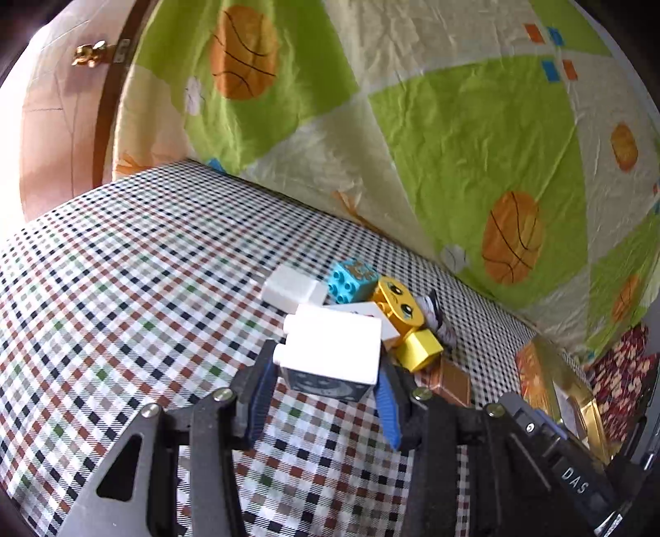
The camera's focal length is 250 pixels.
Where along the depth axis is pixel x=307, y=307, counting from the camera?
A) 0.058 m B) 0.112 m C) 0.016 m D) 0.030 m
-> B
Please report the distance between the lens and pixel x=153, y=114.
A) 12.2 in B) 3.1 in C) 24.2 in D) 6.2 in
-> A
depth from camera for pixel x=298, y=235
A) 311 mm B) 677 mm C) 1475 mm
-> A
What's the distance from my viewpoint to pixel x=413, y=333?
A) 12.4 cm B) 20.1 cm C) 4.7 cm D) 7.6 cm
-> B
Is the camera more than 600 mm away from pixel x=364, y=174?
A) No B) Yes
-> A
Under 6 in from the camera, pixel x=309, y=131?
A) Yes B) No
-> B
